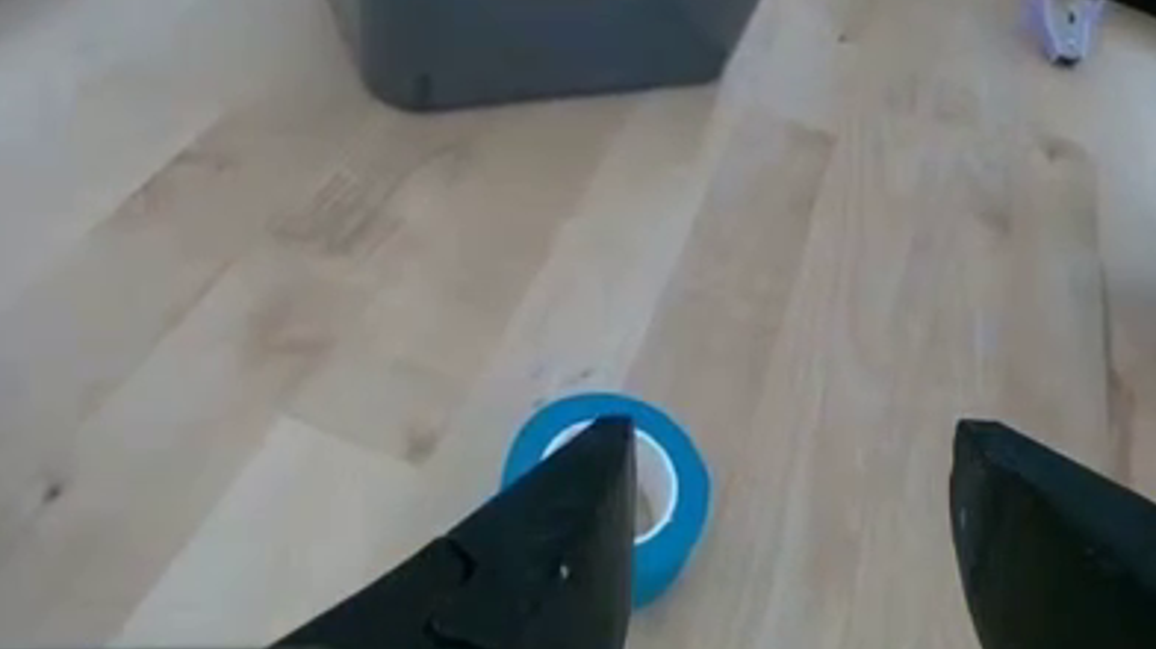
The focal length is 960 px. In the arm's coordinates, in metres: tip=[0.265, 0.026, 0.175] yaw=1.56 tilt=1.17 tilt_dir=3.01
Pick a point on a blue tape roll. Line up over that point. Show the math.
Blue tape roll: at (673, 476)
Where the gripper would land: below the picture
Offset right in the picture ≈ 0.024 m
Offset up in the picture ≈ 0.101 m
Picture right, in the arm's axes = (cos(yaw), sin(yaw)) = (cos(1.56), sin(1.56)) = (0.011, 1.000)
Picture up, in the arm's axes = (-sin(yaw), cos(yaw)) = (-1.000, 0.011)
Move = offset right × picture right + offset up × picture up = 0.024 × (0.011, 1.000) + 0.101 × (-1.000, 0.011) = (-0.101, 0.025) m
Target = tip + move = (0.265, 0.026) + (-0.101, 0.025) = (0.164, 0.051) m
Distance to move = √((-0.101)² + 0.025²) = 0.104 m
Lined up already (within 0.02 m)? 0.104 ≥ 0.02, so no
